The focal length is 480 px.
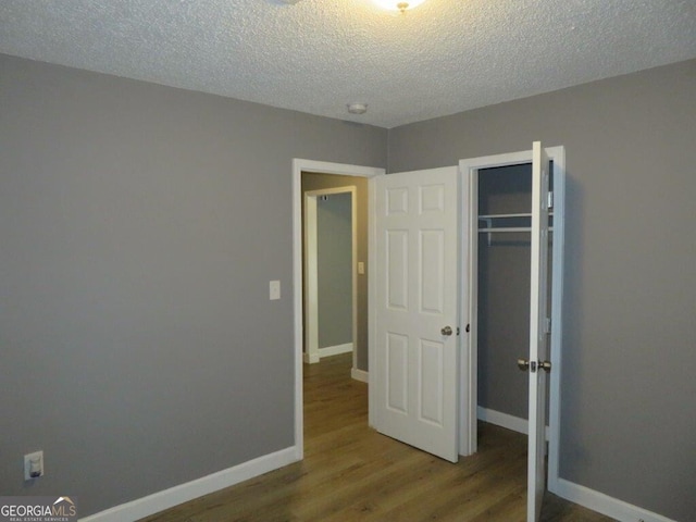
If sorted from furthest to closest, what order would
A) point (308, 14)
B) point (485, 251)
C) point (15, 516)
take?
point (485, 251) > point (15, 516) > point (308, 14)

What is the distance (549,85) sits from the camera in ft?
9.04

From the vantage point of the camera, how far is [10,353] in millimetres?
2256

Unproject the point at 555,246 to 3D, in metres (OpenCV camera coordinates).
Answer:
(1.24, -0.09, 2.87)

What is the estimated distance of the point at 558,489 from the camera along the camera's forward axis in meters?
2.91

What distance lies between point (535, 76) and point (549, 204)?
29.7 inches

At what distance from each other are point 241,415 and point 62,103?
80.8 inches

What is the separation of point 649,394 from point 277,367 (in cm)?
219

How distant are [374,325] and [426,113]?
1659 millimetres

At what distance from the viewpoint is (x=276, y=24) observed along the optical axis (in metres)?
1.91

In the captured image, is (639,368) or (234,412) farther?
(234,412)

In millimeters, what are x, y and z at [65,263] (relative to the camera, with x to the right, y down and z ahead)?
(-1409, 14, 2395)

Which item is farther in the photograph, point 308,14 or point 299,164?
point 299,164

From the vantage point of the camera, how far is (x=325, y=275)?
617cm

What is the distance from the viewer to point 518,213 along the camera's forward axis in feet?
12.3

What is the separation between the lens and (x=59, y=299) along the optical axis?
2.38 meters

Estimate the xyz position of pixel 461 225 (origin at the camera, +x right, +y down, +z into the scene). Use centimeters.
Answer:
(78, -24, 329)

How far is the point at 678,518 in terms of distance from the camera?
8.07 ft

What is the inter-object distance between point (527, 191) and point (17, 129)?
3.32m

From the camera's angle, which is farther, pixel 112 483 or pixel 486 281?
pixel 486 281

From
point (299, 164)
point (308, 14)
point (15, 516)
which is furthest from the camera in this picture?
point (299, 164)

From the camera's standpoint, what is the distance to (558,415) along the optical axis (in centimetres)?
288

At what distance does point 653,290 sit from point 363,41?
6.35 feet
